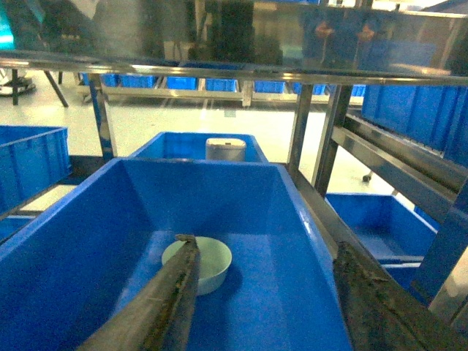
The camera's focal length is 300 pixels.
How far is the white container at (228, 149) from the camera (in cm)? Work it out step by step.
True size ≈ 12.5 cm
Edge pixels: (205, 148), (245, 150)
Size in pixels = √((245 - 205)² + (150 - 148)²) = 40 px
Distance from the camera = focal length × true size / size in pixels = 300 × 12.5 / 40 = 93.8 cm
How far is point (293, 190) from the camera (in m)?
0.50
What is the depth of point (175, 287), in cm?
7.6
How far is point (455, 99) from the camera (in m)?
0.62
